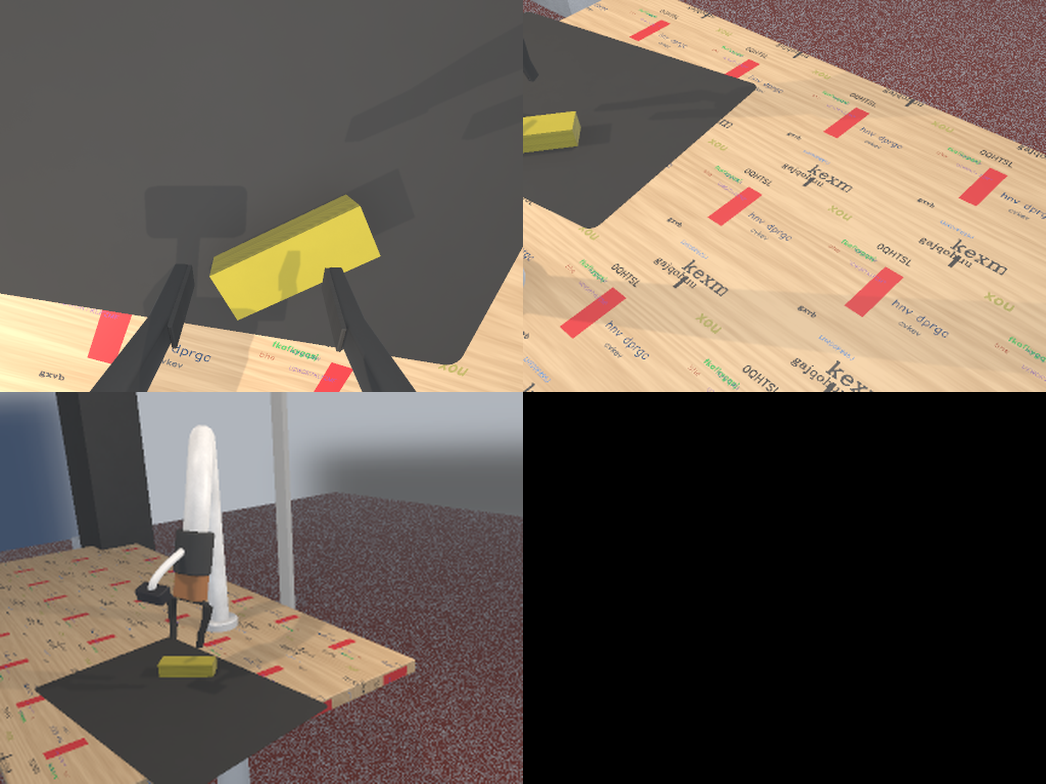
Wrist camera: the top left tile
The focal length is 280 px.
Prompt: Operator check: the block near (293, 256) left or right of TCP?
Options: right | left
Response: right

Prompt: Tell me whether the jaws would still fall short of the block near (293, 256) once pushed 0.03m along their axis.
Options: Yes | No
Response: Yes

